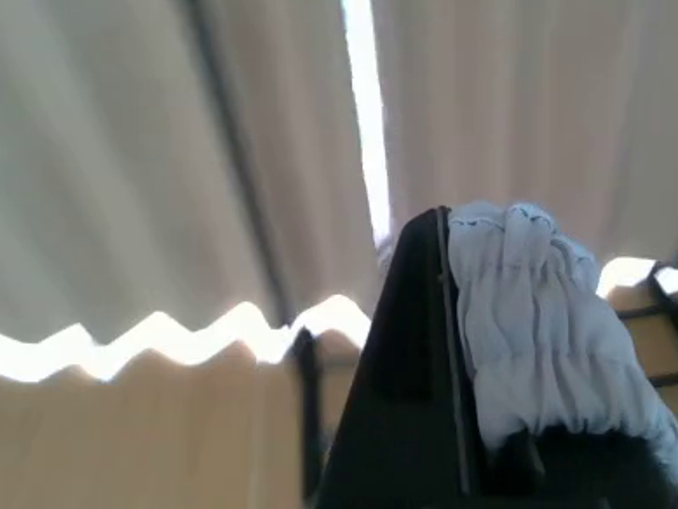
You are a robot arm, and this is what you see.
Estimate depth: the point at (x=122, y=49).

814 mm or so.

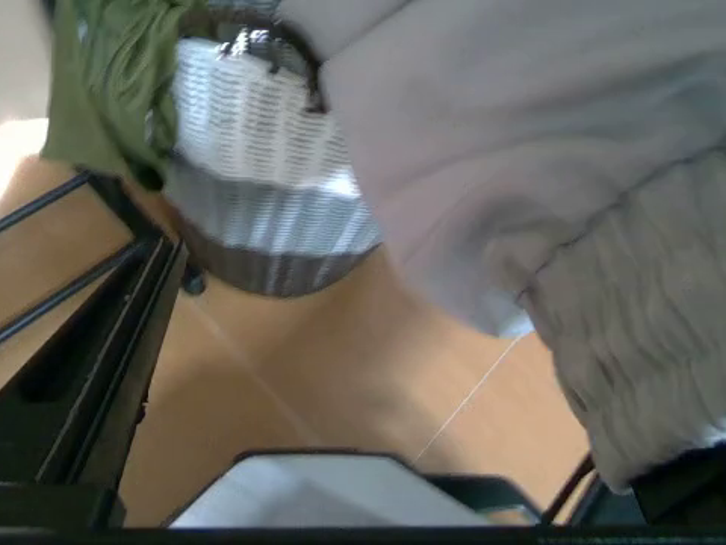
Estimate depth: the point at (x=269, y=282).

743 mm or so.

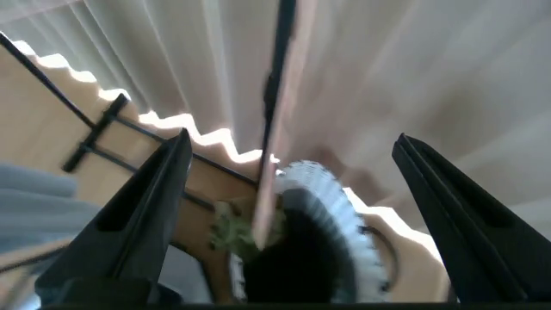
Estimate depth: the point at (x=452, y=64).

469 mm or so.

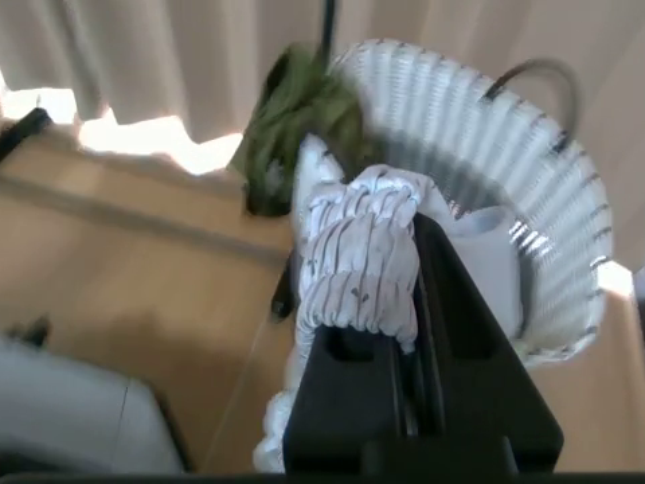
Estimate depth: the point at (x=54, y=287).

826 mm or so.

